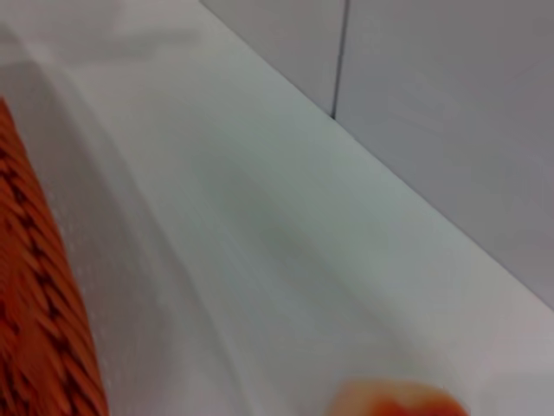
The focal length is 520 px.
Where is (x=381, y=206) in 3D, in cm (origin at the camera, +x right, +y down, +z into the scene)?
(5.3, -0.1, 28.4)

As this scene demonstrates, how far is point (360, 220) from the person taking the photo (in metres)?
0.279

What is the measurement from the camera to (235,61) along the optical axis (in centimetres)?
34.1

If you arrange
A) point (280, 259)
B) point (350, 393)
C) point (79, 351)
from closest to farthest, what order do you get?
point (79, 351)
point (350, 393)
point (280, 259)

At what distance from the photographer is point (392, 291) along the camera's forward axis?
25.8 cm

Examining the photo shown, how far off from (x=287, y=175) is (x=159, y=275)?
8.8cm

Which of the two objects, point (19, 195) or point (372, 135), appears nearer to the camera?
point (19, 195)

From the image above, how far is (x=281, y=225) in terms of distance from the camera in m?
0.277

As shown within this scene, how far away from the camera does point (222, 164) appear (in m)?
0.298

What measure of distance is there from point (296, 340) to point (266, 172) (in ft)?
0.318

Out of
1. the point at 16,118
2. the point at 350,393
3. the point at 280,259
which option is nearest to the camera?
the point at 350,393

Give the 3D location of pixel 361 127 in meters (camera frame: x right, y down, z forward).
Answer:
(0.045, -0.046, 0.298)

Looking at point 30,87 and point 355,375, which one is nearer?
point 355,375

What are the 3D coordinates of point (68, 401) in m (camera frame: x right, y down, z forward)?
(-0.058, 0.052, 0.144)

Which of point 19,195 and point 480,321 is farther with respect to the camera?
point 480,321

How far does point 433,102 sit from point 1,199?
0.594 ft

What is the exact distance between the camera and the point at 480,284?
10.24 inches

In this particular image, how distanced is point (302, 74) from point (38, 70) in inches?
6.57

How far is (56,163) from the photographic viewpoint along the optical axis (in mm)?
296

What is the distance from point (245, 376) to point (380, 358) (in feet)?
0.203

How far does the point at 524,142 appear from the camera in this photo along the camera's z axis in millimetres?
212

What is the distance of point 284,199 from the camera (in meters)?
0.285

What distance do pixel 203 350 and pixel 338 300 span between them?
6.8cm
